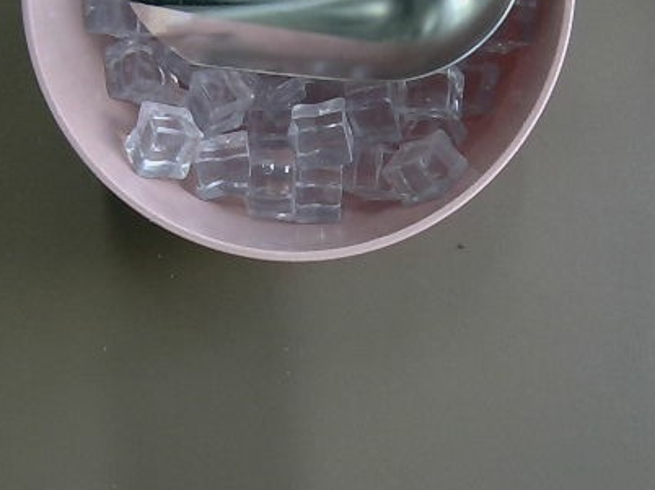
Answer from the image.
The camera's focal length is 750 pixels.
What is the distance between the surface at (548, 328) and the surface at (222, 277), measured point to point in centimeters? -> roughly 16.0 cm
Tell me the distance from the camera to the surface at (548, 328). In centimeters, please. -> Its depth is about 35.9 cm.
Distance of the surface at (382, 91) from the lens in centimeters? -> Estimated at 30.0 cm.
please estimate depth for the surface at (150, 57)
In centimeters, please. -> 31.4 cm from the camera.
Of the surface at (217, 160) and the surface at (222, 277), which lies nearer to the camera? -> Going with the surface at (217, 160).
What's the z-distance of the surface at (170, 323) from the camera in centimeters? -> 37.1 cm from the camera.
What's the depth to the surface at (272, 179) in centimeters? -> Maybe 31.7 cm.
Calculate the distance from the surface at (170, 323) to the surface at (382, 91). In centimeters, please. -> Straight line: 15.7 cm.
